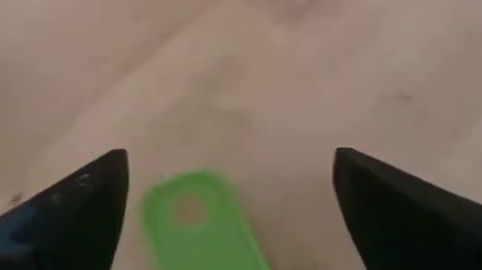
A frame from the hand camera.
* **finger-to-small green plastic measuring cup gap:** 2.7 cm
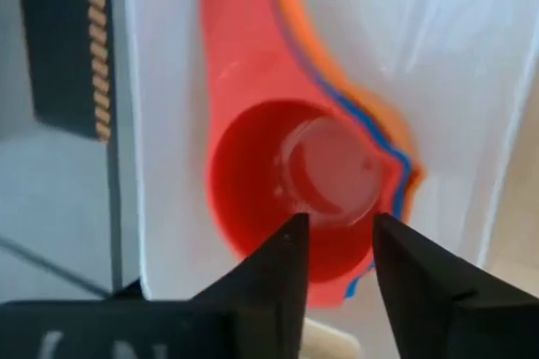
* **finger-to-red cup seen at (280, 178) gap:** 5.8 cm
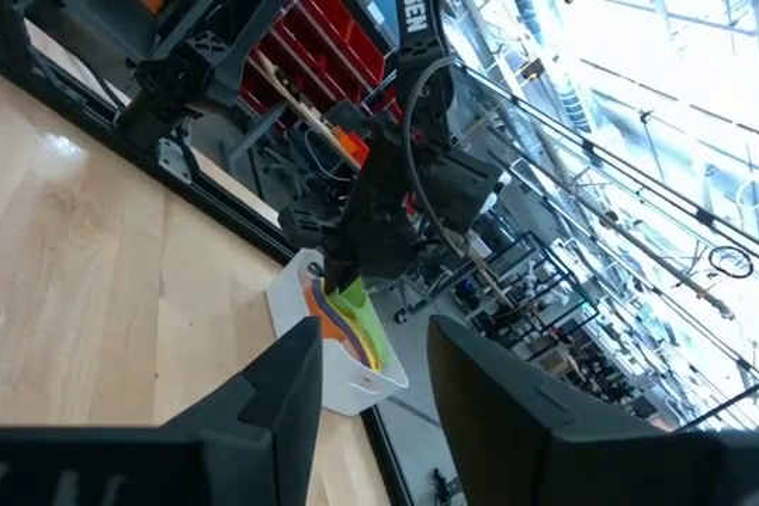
* **finger-to-basket seen at (342, 350) gap:** 36.5 cm
